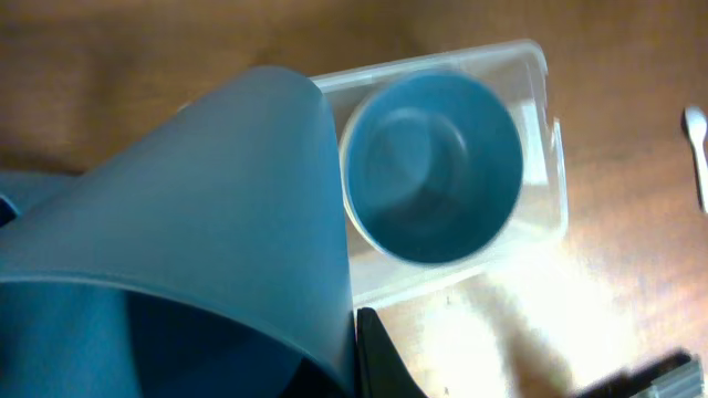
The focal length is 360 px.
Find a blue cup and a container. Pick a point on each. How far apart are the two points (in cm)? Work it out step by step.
Blue cup: at (434, 159), depth ≈ 37.7 cm
Container: at (507, 64), depth ≈ 33.2 cm
Offset across the image ≈ 10.2 cm
Depth offset = 37.7 − 33.2 = 4.5 cm
Distance = √(offset across the image² + depth offset²) = √(10.2² + 4.5²) = 11.1 cm
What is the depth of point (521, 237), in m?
0.352
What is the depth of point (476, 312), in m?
0.439
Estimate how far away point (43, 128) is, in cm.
30.7
